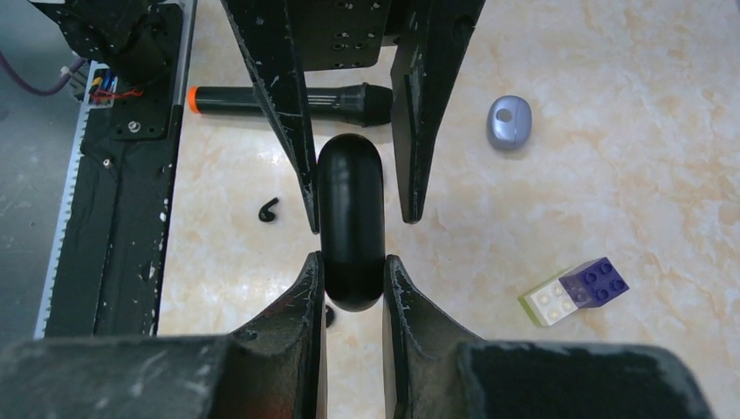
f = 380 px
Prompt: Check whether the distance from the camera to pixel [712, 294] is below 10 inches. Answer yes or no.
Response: no

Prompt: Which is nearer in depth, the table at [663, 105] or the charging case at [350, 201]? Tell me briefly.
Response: The charging case sits closer.

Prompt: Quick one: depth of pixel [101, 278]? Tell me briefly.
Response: I'd estimate 16.2 inches.

